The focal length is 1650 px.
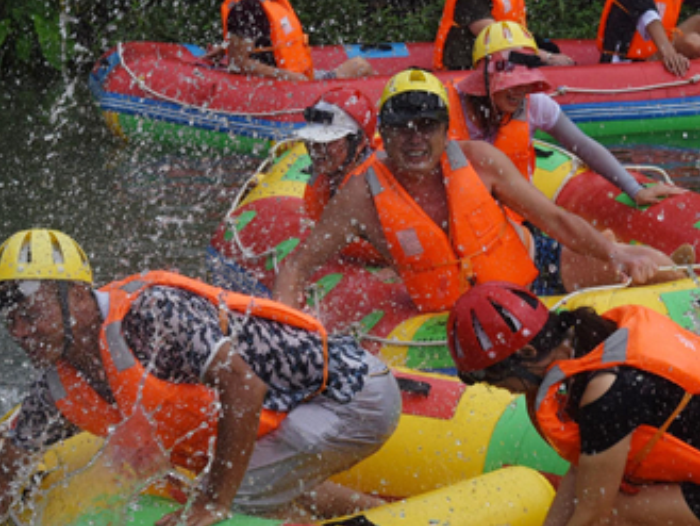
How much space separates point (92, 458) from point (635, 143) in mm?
6438

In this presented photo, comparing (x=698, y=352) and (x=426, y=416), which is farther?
(x=426, y=416)

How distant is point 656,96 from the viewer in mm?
10695

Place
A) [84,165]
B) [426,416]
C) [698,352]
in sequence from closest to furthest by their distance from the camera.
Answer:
[698,352], [426,416], [84,165]

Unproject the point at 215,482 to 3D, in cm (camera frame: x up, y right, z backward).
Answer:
(-62, -38, -470)

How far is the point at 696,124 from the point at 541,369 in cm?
688

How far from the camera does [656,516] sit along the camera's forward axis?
445 centimetres

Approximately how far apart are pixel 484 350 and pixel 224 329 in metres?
0.84

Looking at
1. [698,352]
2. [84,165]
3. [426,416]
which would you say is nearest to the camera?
[698,352]

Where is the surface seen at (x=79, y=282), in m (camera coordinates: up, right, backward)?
(-0.05, -0.74, -4.61)

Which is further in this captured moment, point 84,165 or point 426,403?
point 84,165

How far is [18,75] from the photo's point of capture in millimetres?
14567

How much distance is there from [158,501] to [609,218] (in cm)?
311

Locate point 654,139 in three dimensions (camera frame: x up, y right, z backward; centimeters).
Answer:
(81, 201, -1081)

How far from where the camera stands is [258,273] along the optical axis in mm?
7007

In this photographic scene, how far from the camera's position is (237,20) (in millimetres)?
11107

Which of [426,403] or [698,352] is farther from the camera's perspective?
[426,403]

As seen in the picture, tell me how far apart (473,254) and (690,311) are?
0.84 metres

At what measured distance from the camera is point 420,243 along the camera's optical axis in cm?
617

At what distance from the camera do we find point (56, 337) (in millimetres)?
4615

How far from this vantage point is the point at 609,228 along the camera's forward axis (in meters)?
7.32

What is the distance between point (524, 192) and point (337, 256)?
91 cm

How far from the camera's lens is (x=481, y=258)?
245 inches
